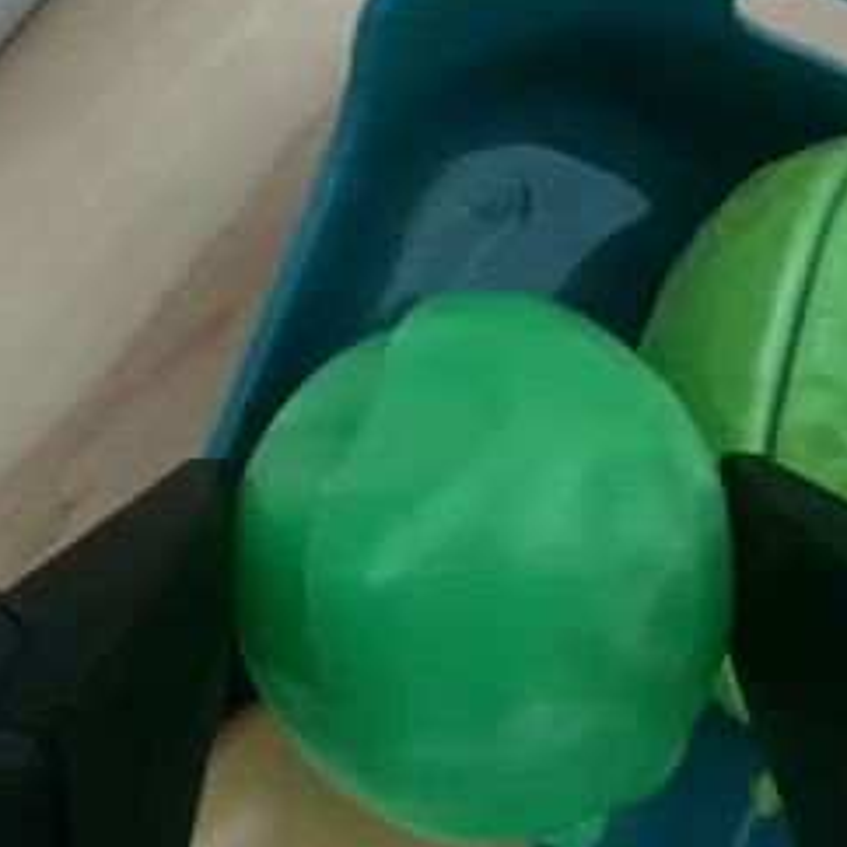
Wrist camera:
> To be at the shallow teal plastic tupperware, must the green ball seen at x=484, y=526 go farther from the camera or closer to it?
farther
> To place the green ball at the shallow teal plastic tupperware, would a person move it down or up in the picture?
up
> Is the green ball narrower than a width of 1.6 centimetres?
no
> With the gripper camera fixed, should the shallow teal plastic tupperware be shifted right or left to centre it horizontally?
left
